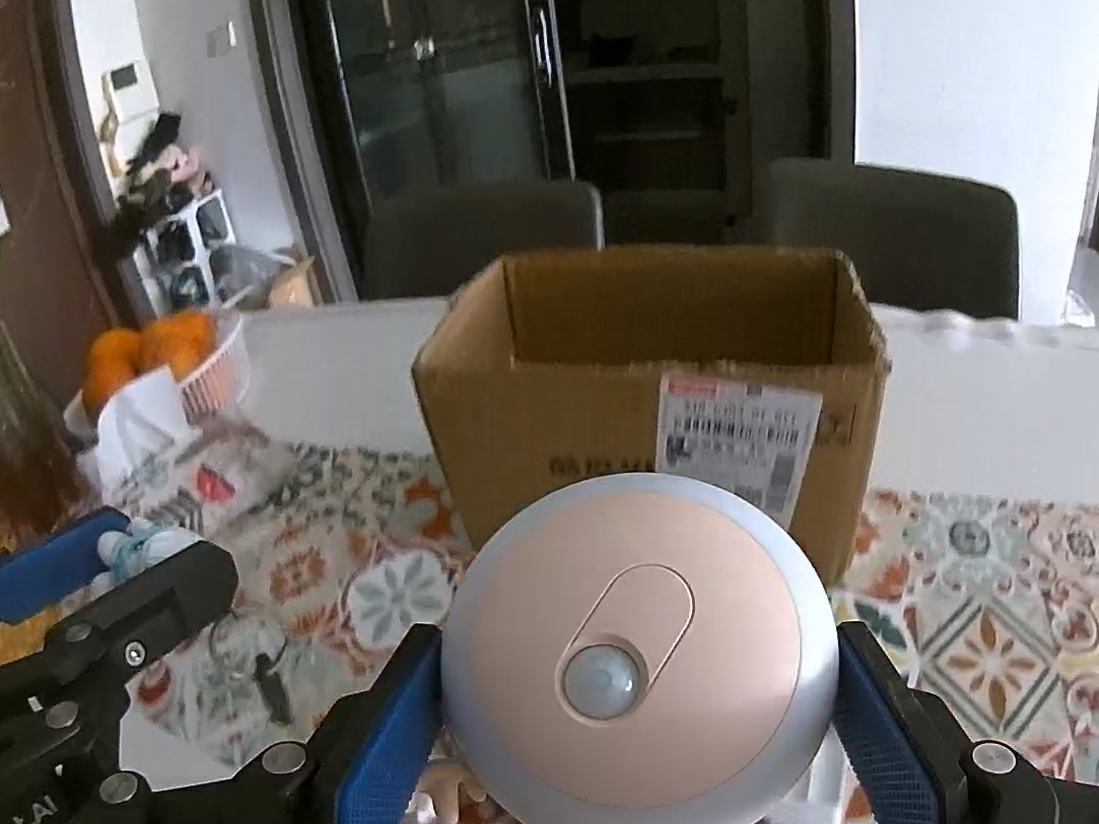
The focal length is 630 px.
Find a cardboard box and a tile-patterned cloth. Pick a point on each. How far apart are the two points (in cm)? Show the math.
Cardboard box: pixel (512, 408), depth ≈ 30.6 cm
Tile-patterned cloth: pixel (1047, 650), depth ≈ 30.6 cm
Gap across the image ≈ 33.8 cm
Depth gap = 30.6 - 30.6 = 0.0 cm
Total distance = sqrt(gap across the image^2 + depth gap^2) = sqrt(33.8^2 + 0.0^2) = 33.8 cm
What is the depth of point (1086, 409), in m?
0.478
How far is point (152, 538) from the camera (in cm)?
11.8
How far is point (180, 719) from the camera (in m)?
0.311
